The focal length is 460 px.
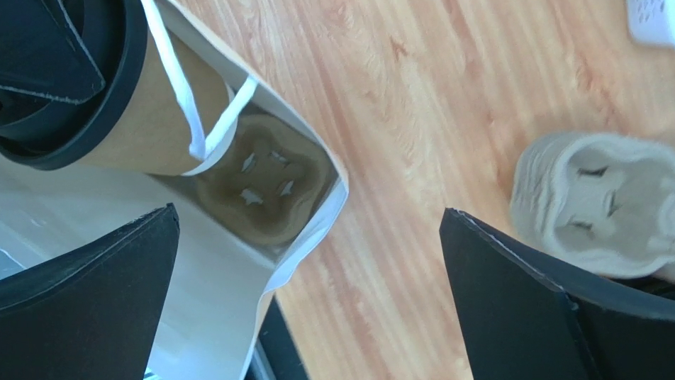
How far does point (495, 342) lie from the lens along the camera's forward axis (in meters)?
0.111

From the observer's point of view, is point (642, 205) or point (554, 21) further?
point (554, 21)

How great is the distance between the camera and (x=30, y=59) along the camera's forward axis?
0.135 m

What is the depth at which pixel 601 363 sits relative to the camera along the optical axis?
0.234ft

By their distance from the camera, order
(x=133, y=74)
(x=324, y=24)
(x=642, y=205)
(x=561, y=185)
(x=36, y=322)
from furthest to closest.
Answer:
(x=324, y=24), (x=642, y=205), (x=561, y=185), (x=133, y=74), (x=36, y=322)

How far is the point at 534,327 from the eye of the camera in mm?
92

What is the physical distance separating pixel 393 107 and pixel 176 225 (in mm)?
329

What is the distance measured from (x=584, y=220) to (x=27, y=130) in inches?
15.92

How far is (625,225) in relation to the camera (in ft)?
1.279

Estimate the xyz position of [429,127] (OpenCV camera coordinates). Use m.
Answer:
(0.089, -0.062, 0.451)

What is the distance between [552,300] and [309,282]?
38.9 cm

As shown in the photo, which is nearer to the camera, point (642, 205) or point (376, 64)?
point (642, 205)

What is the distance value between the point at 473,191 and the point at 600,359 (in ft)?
1.310

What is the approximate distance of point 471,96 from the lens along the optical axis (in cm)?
45.0

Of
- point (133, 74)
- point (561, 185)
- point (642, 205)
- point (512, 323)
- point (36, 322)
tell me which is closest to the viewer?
point (36, 322)

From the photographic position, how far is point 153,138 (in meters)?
0.195

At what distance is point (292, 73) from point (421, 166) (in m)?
0.156

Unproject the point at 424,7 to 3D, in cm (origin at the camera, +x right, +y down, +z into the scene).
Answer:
(8.4, -17.7, 43.9)

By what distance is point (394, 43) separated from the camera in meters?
0.442

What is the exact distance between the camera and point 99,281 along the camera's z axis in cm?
9.5

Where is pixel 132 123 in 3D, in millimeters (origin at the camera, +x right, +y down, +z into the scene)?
(-82, -27, 177)

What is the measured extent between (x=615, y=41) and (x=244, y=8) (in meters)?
0.361
